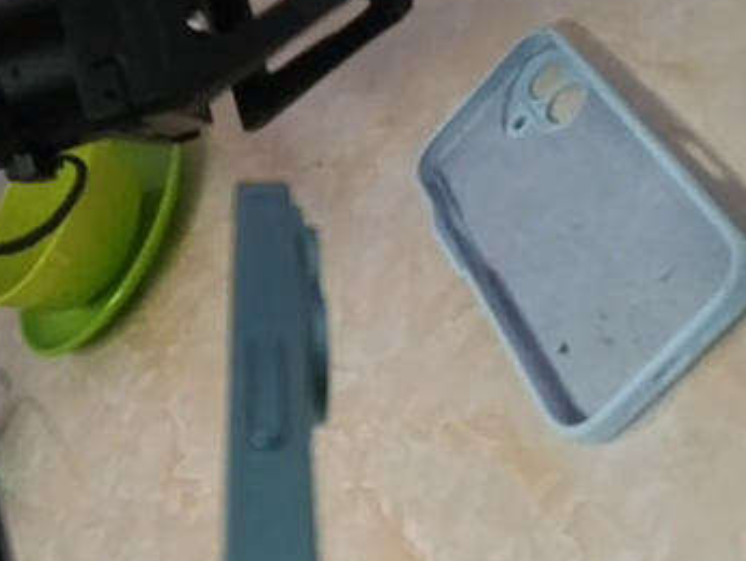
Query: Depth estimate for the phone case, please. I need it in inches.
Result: 12.8 in
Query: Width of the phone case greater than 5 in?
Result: no
